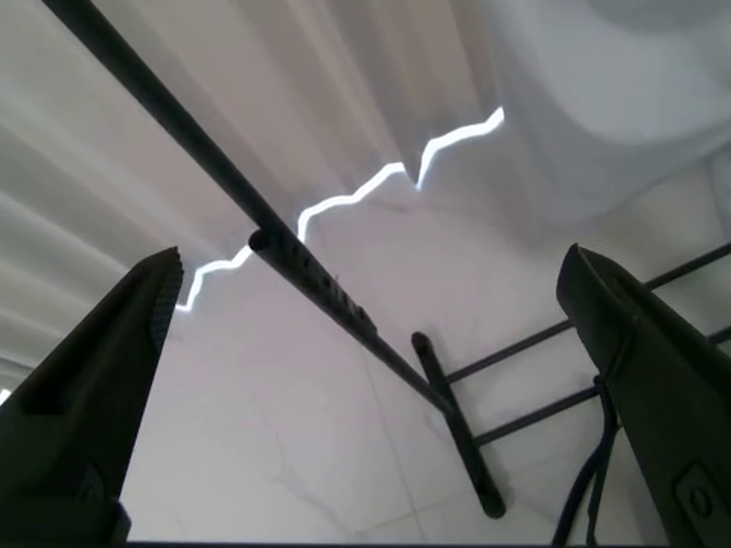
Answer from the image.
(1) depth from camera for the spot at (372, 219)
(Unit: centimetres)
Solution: 138.6 centimetres.
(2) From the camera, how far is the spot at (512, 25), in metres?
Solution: 0.477 metres.
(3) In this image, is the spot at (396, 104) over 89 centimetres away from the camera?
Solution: Yes.
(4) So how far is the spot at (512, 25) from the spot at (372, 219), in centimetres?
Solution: 92.1 centimetres.
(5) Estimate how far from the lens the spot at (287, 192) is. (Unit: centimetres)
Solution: 139.4 centimetres.
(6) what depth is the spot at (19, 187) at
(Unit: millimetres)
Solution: 1048 millimetres.
